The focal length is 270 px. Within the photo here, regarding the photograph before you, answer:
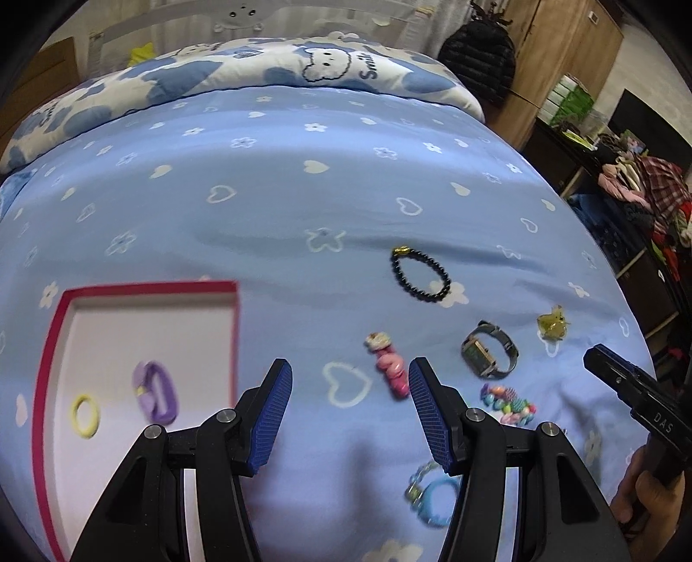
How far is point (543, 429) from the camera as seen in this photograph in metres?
0.06

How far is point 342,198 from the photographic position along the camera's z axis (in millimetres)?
303

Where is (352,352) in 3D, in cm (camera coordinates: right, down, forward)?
(0.4, 4.3, 20.0)

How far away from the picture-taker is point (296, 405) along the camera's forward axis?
0.560 feet

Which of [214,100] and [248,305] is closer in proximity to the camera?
[248,305]

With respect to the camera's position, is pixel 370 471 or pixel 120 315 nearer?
pixel 370 471

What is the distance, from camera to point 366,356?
20.0 centimetres

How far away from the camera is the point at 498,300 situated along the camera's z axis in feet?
0.84

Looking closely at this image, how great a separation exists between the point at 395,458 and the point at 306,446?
0.202 ft

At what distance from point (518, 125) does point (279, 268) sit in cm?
202.6

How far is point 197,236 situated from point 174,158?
207 millimetres

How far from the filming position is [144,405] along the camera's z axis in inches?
5.57

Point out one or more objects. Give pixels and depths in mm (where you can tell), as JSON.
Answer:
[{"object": "black bead bracelet", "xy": [420, 273]}, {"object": "red-rimmed white box", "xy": [232, 330], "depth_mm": 191}, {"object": "cloud-print quilt", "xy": [242, 74]}, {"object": "purple band", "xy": [157, 391]}, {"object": "yellow hair tie", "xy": [84, 416]}, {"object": "pink clip", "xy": [389, 368], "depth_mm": 194}]

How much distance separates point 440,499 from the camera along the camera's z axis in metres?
0.14

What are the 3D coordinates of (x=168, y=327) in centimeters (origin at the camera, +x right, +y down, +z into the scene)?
(-14.4, 2.4, 18.0)

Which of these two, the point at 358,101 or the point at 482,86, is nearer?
the point at 358,101

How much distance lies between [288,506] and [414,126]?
0.68m

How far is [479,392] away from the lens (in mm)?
196
